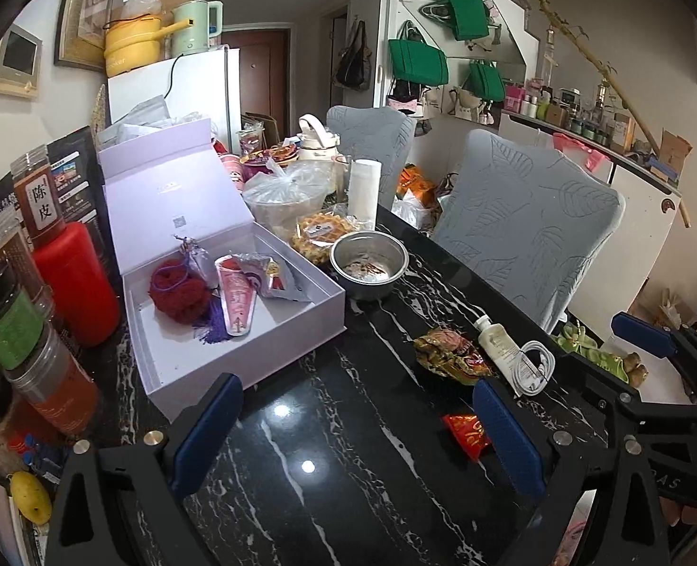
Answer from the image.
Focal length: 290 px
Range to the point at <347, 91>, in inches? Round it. Roughly 85in
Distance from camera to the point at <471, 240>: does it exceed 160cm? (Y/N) N
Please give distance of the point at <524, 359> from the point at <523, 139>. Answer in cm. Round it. Roughly 159cm
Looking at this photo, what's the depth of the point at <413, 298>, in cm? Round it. Roughly 38cm
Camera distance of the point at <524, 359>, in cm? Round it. Roughly 29cm
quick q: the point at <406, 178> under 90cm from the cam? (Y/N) N
